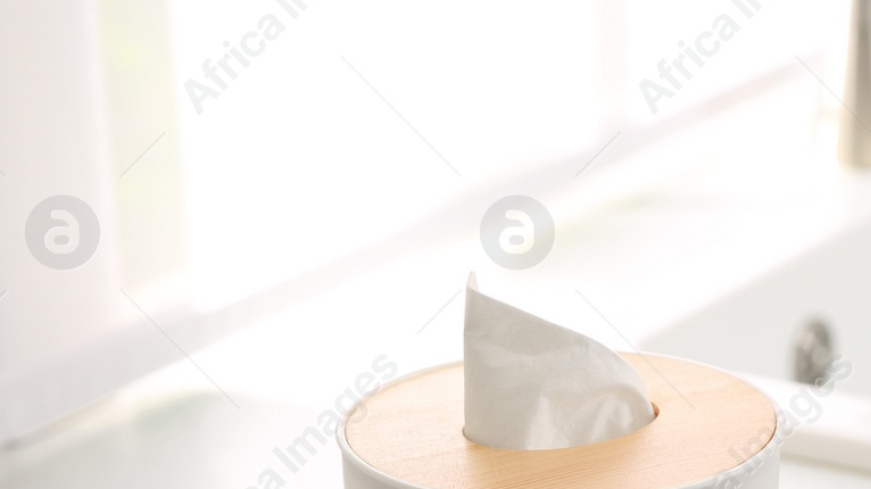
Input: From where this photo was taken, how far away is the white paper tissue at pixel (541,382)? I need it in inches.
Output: Depth: 31 in.
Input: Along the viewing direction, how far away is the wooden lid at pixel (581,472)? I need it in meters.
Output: 0.78 m, roughly.
